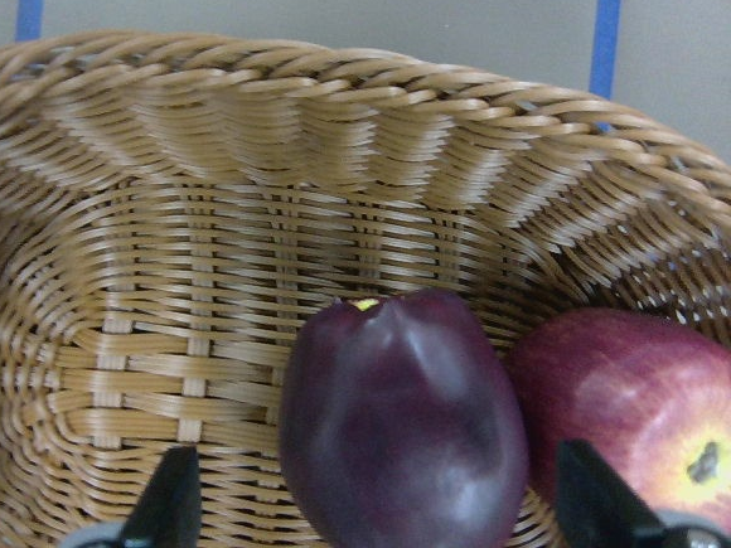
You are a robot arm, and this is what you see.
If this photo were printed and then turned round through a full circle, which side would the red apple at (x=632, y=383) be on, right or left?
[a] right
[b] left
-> a
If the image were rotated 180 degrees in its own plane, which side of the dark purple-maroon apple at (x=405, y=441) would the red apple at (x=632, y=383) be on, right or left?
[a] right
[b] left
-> b
